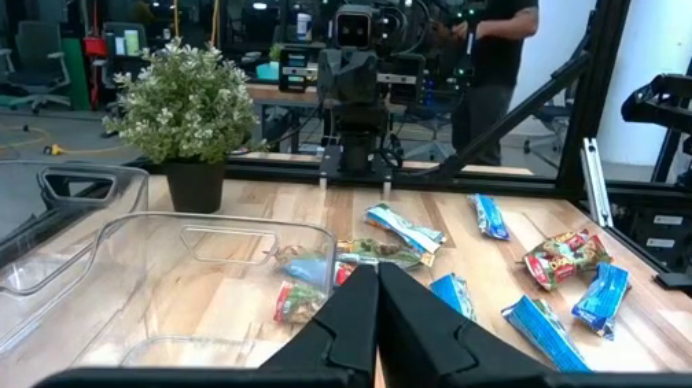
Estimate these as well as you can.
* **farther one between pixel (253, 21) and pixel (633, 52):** pixel (253, 21)
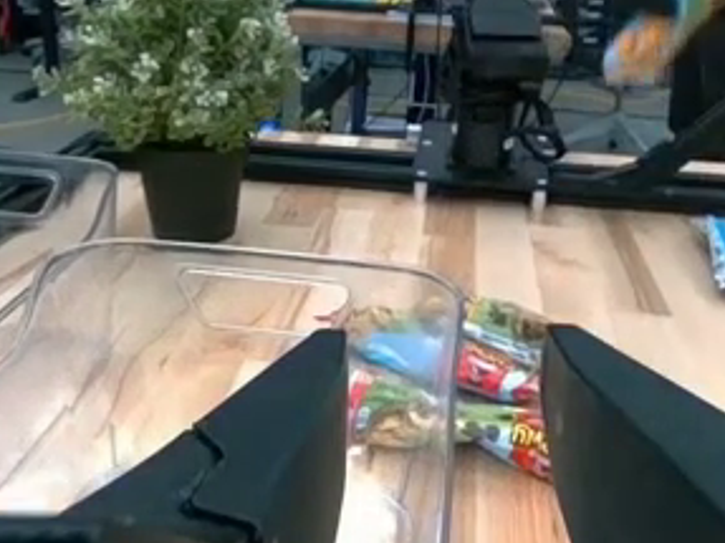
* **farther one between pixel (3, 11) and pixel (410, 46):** pixel (3, 11)
